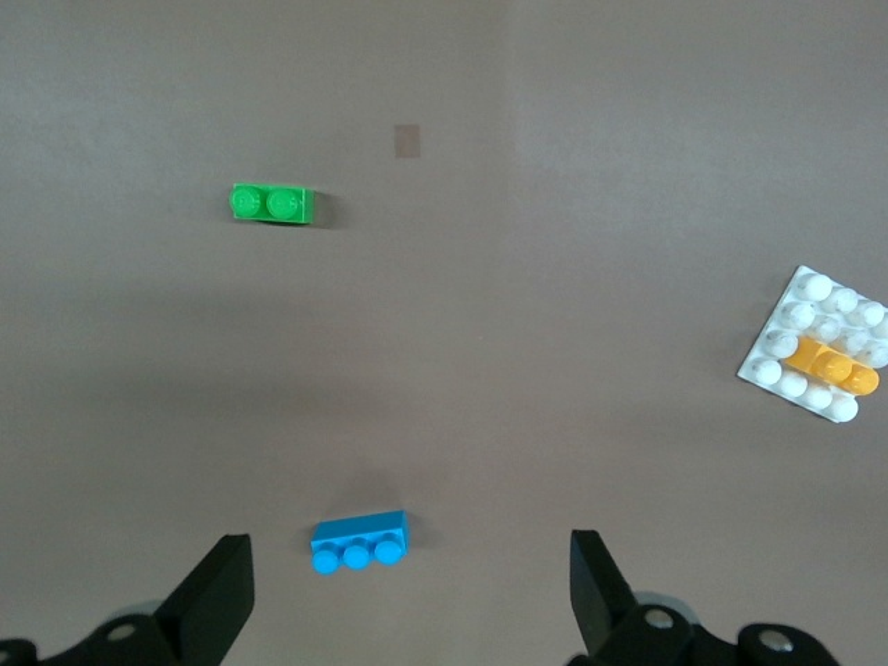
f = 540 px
Query: how wide is the green two-stud brick at [285, 204], more than 2 cm? Answer yes or no.
Result: yes
Query: Do you know how wide the blue brick at [362, 540] is? Tell me briefly.
Result: Somewhere near 5.5 cm.
Query: Okay, and how long is the blue brick at [362, 540]? Tell me briefly.
Result: Roughly 9.6 cm.
Query: From the image, estimate how long the green two-stud brick at [285, 204] really is. Answer in a sentence.
Result: I'd put the green two-stud brick at [285, 204] at 7.1 cm.
Query: how far away is the blue brick at [362, 540] from the camera in this shot
Answer in a sentence.
Result: I'd estimate 54.4 cm.
